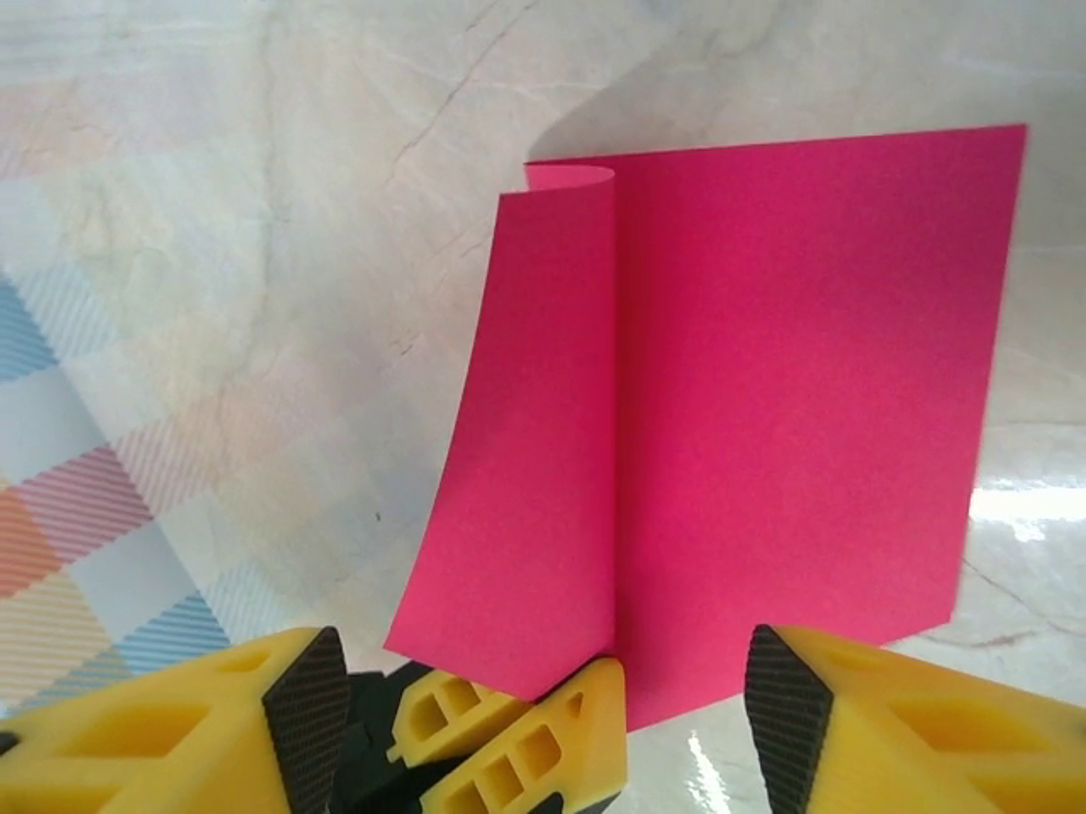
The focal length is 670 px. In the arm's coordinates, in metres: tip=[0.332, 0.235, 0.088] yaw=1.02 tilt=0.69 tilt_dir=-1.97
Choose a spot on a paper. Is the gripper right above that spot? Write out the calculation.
Paper: pixel (718, 436)
Going straight down, the gripper lands at: (766, 427)
Error right in the image ≈ -0.009 m
Error up in the image ≈ -0.006 m
Image right, in the arm's axes = (cos(yaw), sin(yaw)) = (cos(1.02), sin(1.02)) = (0.523, 0.852)
Image up, in the arm's axes = (-sin(yaw), cos(yaw)) = (-0.852, 0.523)
Move = error right × image right + error up × image up = -0.009 × (0.523, 0.852) + (-0.006) × (-0.852, 0.523) = (0.000, -0.011) m
New position = tip + move = (0.332, 0.235) + (0.000, -0.011) = (0.332, 0.224) m
Distance to move = √(0.000² + (-0.011)²) = 0.011 m
Lined up (within 0.02 m)? 0.011 < 0.02, so yes
